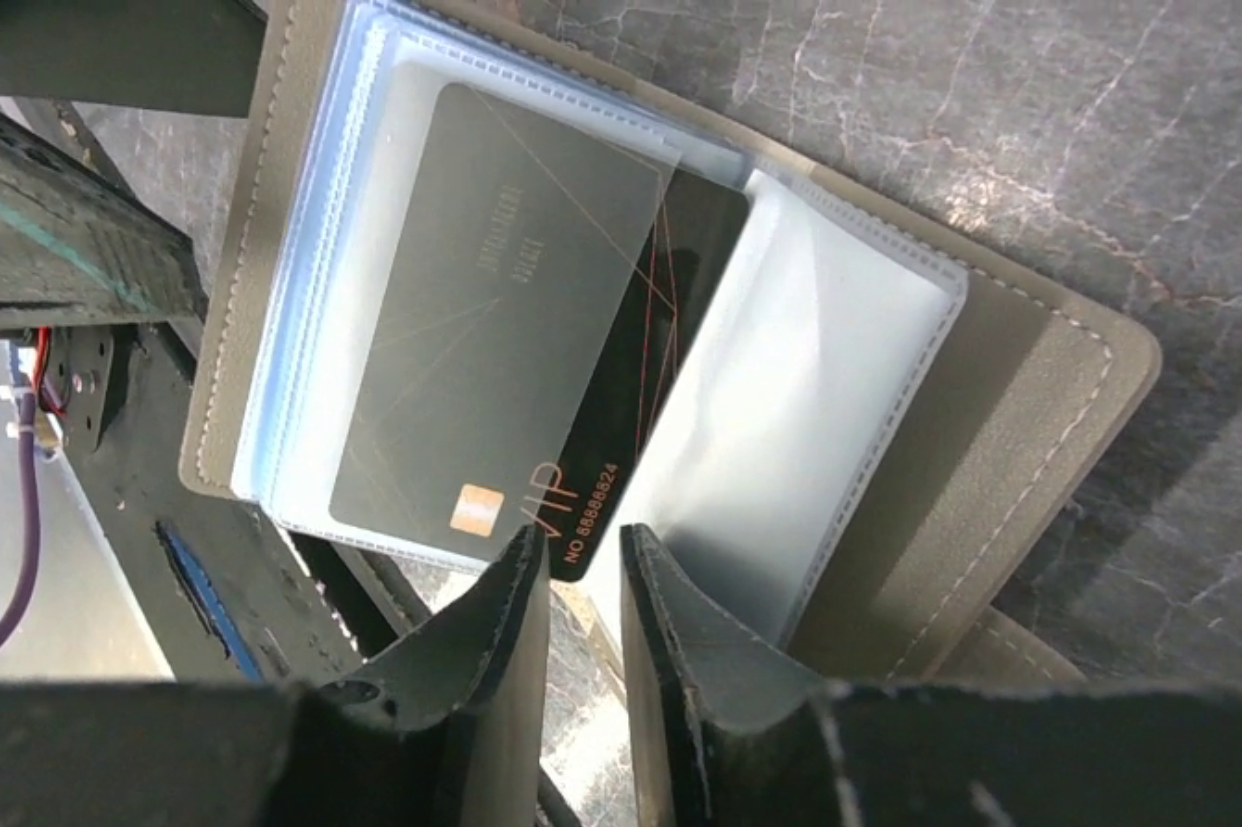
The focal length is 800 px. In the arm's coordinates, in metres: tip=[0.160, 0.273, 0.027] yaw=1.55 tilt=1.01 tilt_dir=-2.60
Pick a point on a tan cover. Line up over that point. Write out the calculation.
Tan cover: at (1044, 366)
Going straight down, the gripper lands at: (645, 526)
Gap right in the image: about 0.073 m
Gap up in the image: about 0.032 m
Image right, in the arm's axes = (cos(yaw), sin(yaw)) = (cos(1.55), sin(1.55)) = (0.021, 1.000)
Image up, in the arm's axes = (-sin(yaw), cos(yaw)) = (-1.000, 0.021)
Move = gap right * image right + gap up * image up = 0.073 * (0.021, 1.000) + 0.032 * (-1.000, 0.021) = (-0.030, 0.074) m
Goal = tip + move = (0.160, 0.273) + (-0.030, 0.074) = (0.130, 0.347) m
Length of the move = sqrt((-0.030)^2 + 0.074^2) = 0.080 m
Lined up before the move (within 0.02 m)? 0.080 >= 0.02, so no
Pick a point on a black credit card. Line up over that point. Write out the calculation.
Black credit card: at (494, 427)
Going straight down, the gripper lands at: (645, 526)
Gap right in the image: about -0.014 m
Gap up in the image: about 0.021 m
Image right, in the arm's axes = (cos(yaw), sin(yaw)) = (cos(1.55), sin(1.55)) = (0.021, 1.000)
Image up, in the arm's axes = (-sin(yaw), cos(yaw)) = (-1.000, 0.021)
Move = gap right * image right + gap up * image up = -0.014 * (0.021, 1.000) + 0.021 * (-1.000, 0.021) = (-0.021, -0.014) m
Goal = tip + move = (0.160, 0.273) + (-0.021, -0.014) = (0.139, 0.259) m
Length of the move = sqrt((-0.021)^2 + (-0.014)^2) = 0.025 m
Lined up before the move (within 0.02 m)? 0.025 >= 0.02, so no
